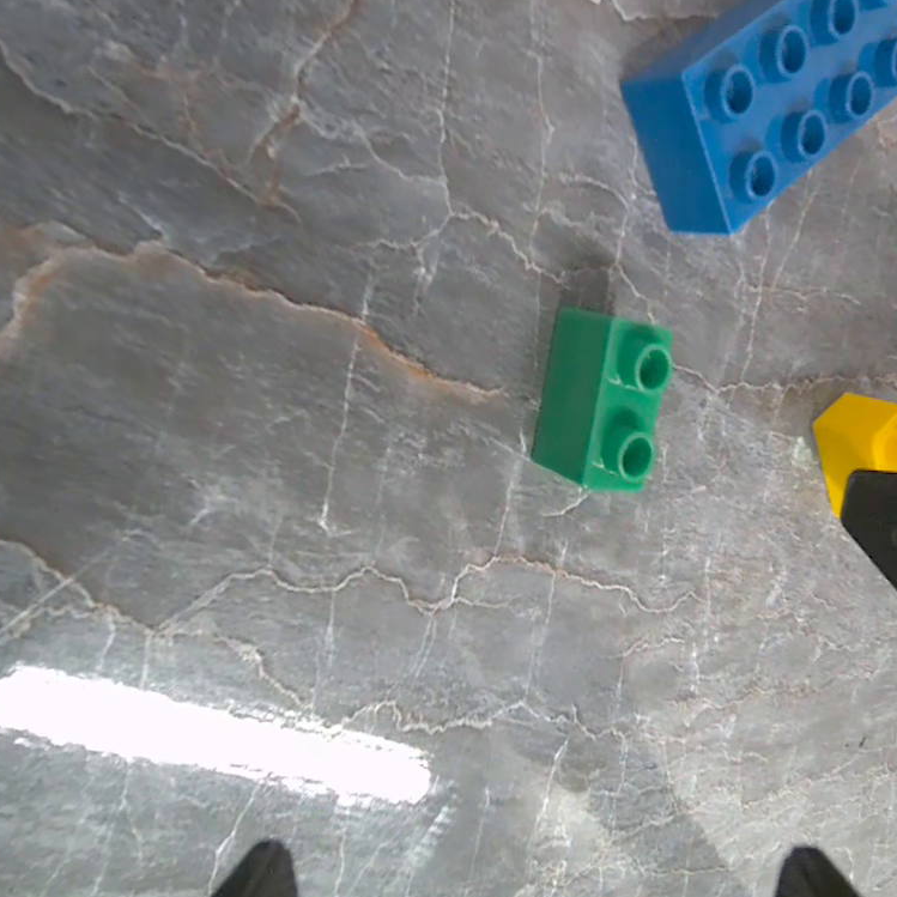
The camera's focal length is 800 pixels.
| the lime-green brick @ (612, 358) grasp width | 2.3 centimetres |
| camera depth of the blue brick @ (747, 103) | 15.2 centimetres |
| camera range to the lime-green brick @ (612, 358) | 15.2 centimetres |
